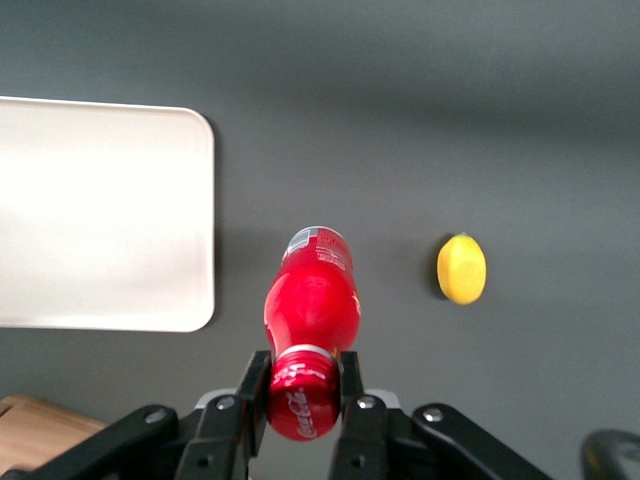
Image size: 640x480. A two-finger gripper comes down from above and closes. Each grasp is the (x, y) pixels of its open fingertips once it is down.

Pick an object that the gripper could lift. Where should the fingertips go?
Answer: [[426, 262], [487, 266]]

